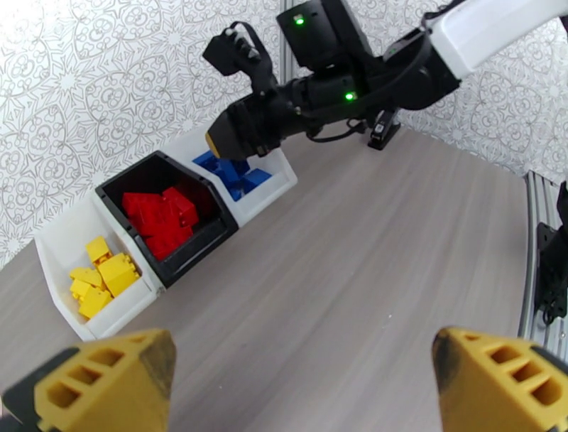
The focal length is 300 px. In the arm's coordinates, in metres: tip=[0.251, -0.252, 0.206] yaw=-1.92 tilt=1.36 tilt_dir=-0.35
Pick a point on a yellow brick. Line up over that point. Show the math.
Yellow brick: at (97, 299)
Spot straight below the gripper: (298, 424)
Offset right in the picture ≈ -0.231 m
Offset up in the picture ≈ 0.098 m
Picture right, in the arm's axes = (cos(yaw), sin(yaw)) = (cos(-1.92), sin(-1.92)) = (-0.342, -0.940)
Picture up, in the arm's axes = (-sin(yaw), cos(yaw)) = (0.940, -0.342)
Move = offset right · picture right + offset up · picture up = -0.231 · (-0.342, -0.940) + 0.098 · (0.940, -0.342) = (0.171, 0.184) m
Goal = tip + move = (0.251, -0.252) + (0.171, 0.184) = (0.422, -0.068) m
Length of the move = √(0.171² + 0.184²) = 0.251 m
Lined up already (within 0.02 m)? 0.251 ≥ 0.02, so no
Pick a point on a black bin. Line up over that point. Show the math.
Black bin: at (156, 173)
Spot straight below the gripper: (298, 424)
Offset right in the picture ≈ -0.215 m
Offset up in the picture ≈ 0.308 m
Picture right, in the arm's axes = (cos(yaw), sin(yaw)) = (cos(-1.92), sin(-1.92)) = (-0.342, -0.940)
Picture up, in the arm's axes = (-sin(yaw), cos(yaw)) = (0.940, -0.342)
Move = offset right · picture right + offset up · picture up = -0.215 · (-0.342, -0.940) + 0.308 · (0.940, -0.342) = (0.363, 0.097) m
Goal = tip + move = (0.251, -0.252) + (0.363, 0.097) = (0.614, -0.155) m
Length of the move = √(0.363² + 0.097²) = 0.376 m
Lined up already (within 0.02 m)? 0.376 ≥ 0.02, so no
